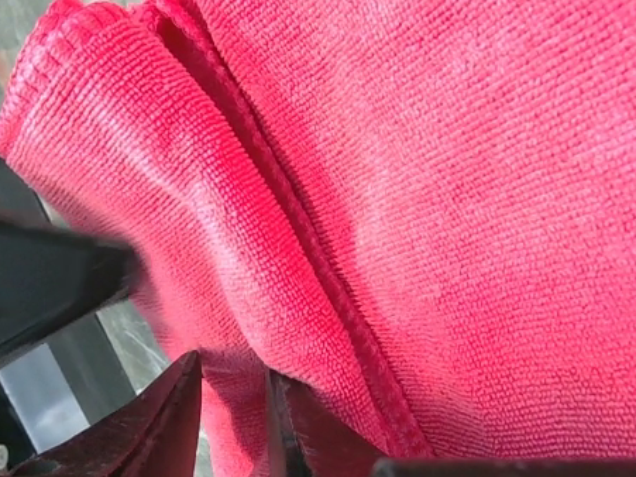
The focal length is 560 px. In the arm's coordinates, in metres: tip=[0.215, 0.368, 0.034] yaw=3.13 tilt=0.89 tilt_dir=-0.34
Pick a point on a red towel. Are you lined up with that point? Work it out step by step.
Red towel: at (396, 185)
Where the gripper would land if lowered vertically: (232, 365)
Offset right in the image ≈ 0.032 m
Offset up in the image ≈ 0.058 m
Image right, in the arm's axes = (cos(yaw), sin(yaw)) = (cos(3.13), sin(3.13)) = (-1.000, 0.012)
Image up, in the arm's axes = (-sin(yaw), cos(yaw)) = (-0.012, -1.000)
Move = offset right × image right + offset up × image up = 0.032 × (-1.000, 0.012) + 0.058 × (-0.012, -1.000) = (-0.033, -0.058) m
Goal = tip + move = (0.215, 0.368) + (-0.033, -0.058) = (0.182, 0.310) m
Length of the move = √((-0.033)² + (-0.058)²) = 0.067 m
Lined up (within 0.02 m)? 0.067 ≥ 0.02, so no
